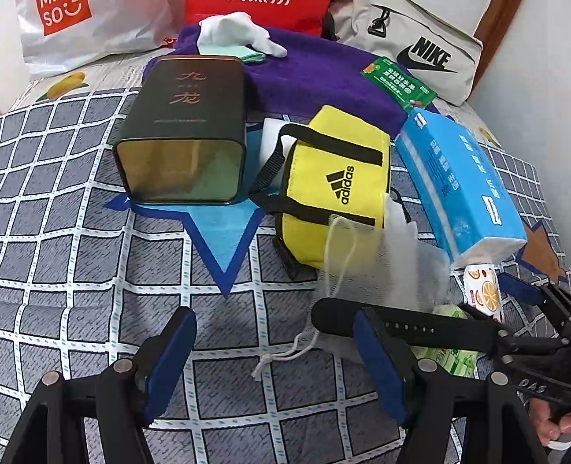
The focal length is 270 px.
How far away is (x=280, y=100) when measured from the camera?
0.242 meters

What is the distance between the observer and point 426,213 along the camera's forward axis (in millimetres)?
231

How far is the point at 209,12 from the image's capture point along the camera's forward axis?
30.8 centimetres

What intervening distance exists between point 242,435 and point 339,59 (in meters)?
0.475

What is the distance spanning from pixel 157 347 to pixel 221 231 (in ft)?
0.348

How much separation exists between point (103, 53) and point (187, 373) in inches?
16.27

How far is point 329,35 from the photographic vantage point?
407 mm

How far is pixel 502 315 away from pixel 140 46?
550mm

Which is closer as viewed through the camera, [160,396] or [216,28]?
[160,396]

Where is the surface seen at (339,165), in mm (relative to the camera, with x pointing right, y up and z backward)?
(35, 43, -171)

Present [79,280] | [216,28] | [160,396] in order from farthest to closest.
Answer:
[216,28], [79,280], [160,396]

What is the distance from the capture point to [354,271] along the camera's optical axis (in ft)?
0.502

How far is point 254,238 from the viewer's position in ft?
0.582

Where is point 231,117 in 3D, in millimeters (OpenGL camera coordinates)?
(-32, 69, -149)

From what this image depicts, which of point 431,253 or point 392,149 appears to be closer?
point 431,253

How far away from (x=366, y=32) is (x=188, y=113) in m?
0.392

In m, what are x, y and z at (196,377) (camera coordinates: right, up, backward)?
(-0.047, -0.078, -0.124)

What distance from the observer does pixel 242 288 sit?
156mm

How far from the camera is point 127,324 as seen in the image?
0.123 meters

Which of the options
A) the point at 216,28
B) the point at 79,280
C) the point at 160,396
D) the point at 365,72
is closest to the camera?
the point at 160,396

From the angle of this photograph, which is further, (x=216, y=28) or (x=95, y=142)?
(x=216, y=28)

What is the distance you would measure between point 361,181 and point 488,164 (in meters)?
0.165

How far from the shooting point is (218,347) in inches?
5.34
